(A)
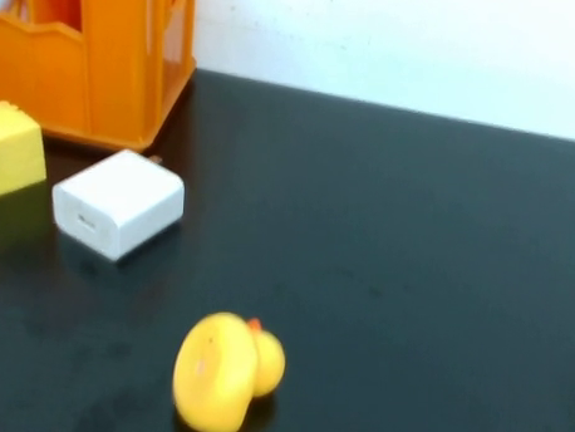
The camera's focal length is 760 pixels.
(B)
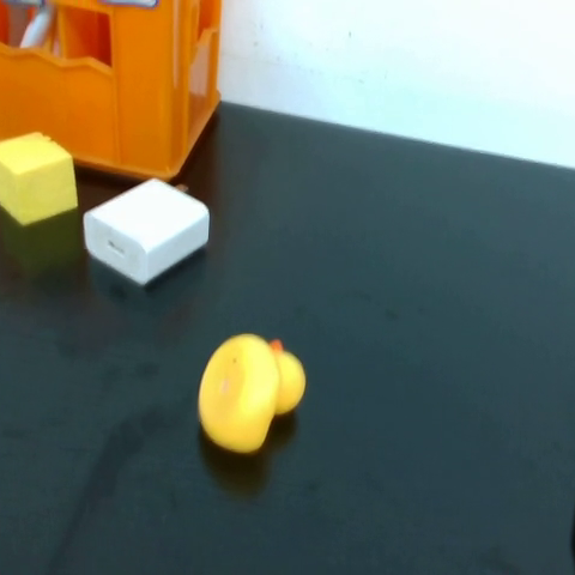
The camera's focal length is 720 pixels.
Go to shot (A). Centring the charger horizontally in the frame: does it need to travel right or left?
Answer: Right
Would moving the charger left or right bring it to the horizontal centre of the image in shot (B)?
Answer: Right
